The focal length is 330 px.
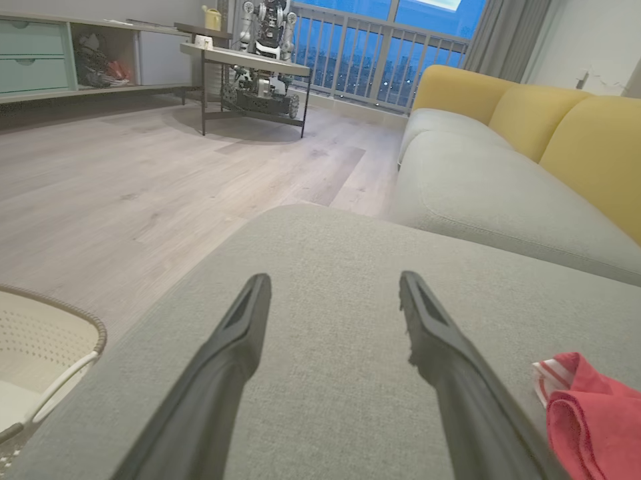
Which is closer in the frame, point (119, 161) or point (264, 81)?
point (119, 161)

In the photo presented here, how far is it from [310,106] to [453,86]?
152.9cm

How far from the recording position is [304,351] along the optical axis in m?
0.27

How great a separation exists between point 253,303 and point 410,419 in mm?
191

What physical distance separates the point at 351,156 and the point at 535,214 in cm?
151.4

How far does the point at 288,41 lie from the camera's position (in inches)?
99.52

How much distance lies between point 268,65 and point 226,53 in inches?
8.91

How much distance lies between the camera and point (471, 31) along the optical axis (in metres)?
2.97

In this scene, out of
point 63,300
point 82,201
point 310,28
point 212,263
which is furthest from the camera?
point 310,28

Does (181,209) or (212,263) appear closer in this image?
(212,263)

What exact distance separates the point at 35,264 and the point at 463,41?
3.60 metres

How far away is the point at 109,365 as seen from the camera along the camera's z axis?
0.827 ft

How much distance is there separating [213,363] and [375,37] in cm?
377.4

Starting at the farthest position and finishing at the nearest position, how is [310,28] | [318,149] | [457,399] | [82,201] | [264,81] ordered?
1. [310,28]
2. [264,81]
3. [318,149]
4. [82,201]
5. [457,399]

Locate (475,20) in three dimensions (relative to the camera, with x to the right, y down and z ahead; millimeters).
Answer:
(1466, -2085, 2931)

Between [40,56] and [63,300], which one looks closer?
[63,300]

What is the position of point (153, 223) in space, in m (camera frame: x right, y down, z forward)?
(-0.546, -0.056, 1.082)

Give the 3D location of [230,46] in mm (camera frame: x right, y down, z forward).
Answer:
(-734, -1573, 2599)

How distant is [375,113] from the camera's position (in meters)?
3.25

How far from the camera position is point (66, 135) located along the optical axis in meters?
1.57

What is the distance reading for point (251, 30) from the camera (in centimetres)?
238.1

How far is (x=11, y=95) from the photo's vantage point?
1.42 m

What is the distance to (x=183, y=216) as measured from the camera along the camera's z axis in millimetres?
1140
